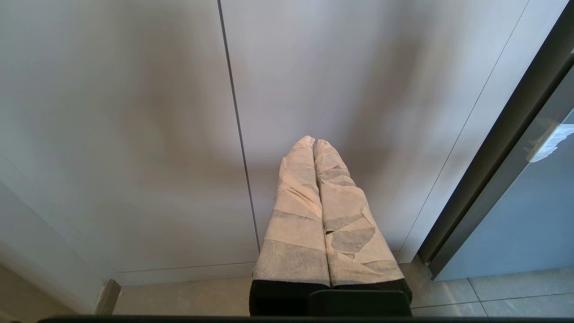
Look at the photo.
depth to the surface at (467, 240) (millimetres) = 783
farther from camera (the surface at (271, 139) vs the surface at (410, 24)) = surface at (271, 139)
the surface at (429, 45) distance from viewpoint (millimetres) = 463
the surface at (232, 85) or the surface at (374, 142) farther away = surface at (374, 142)
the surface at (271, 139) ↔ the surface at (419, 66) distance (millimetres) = 290
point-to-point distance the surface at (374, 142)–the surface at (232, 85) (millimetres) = 309
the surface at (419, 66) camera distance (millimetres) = 488
